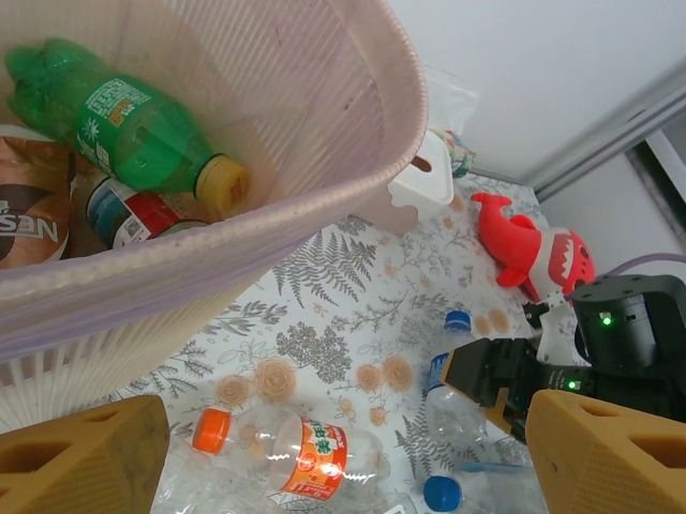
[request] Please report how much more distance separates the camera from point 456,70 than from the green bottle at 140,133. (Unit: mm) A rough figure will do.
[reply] 368 millimeters.
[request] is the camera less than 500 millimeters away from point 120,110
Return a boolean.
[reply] true
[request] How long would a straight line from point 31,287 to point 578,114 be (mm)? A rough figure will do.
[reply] ~888 millimeters
